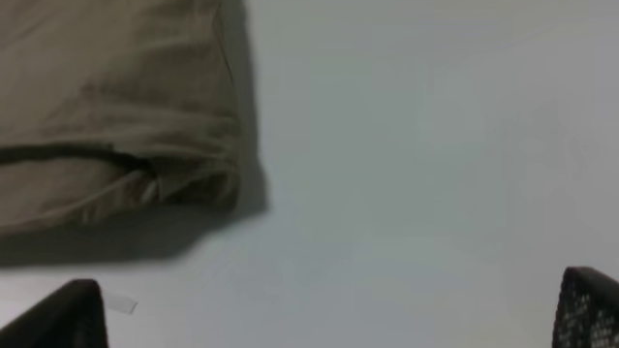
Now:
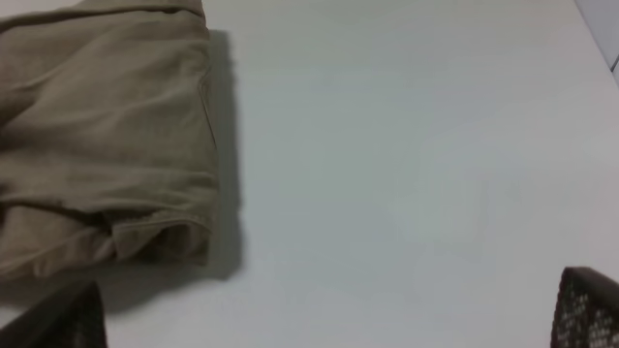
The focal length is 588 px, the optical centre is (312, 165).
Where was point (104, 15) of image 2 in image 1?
out of view
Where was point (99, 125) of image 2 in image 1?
[120, 71]
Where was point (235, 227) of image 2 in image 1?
[260, 163]
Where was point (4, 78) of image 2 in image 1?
[19, 24]
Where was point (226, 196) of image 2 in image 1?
[248, 133]
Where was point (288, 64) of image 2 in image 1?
out of view
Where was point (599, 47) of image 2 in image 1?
out of view
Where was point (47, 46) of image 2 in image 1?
out of view
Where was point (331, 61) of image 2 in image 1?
out of view
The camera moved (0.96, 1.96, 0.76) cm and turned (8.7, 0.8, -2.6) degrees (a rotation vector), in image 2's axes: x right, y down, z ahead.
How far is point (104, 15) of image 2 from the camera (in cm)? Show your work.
In image 1: out of view, so can't triangulate
Depth by eye ≈ 53.0 cm
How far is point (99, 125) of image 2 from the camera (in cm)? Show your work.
In image 1: (120, 71)
Lens distortion: small
With the camera's turn undone = (120, 71) rotated by (-8.7, -0.8, 2.6) degrees = (116, 152)
Shift in y = 152 - 125 = 27 px
Pixels from centre = 152 - 165 = -13 px
Depth = (focal length × move down - pixels from centre × move ahead) / shift = (588 × 1.96 - (-13) × 0.76) / 27 = (1152.48 - (-9.88)) / 27 = 1162.36 / 27 = 43.1 cm
